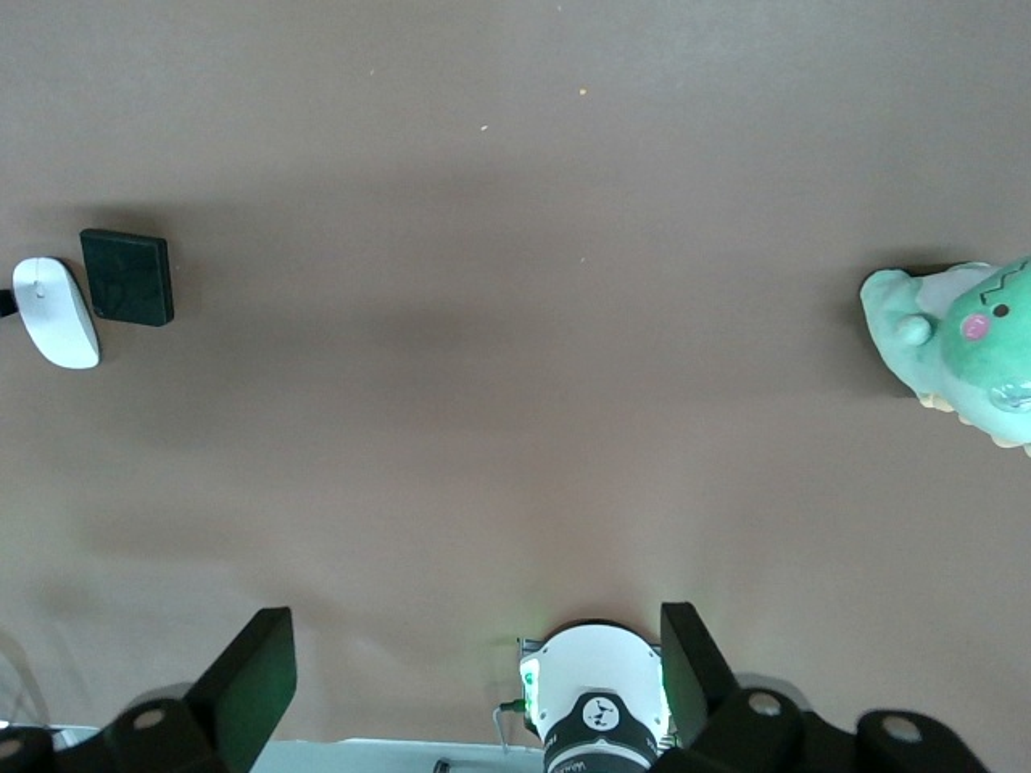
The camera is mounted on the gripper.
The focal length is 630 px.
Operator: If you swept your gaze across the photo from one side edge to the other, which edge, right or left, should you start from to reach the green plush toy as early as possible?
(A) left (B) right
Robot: B
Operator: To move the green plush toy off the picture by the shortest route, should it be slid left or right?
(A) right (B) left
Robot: A
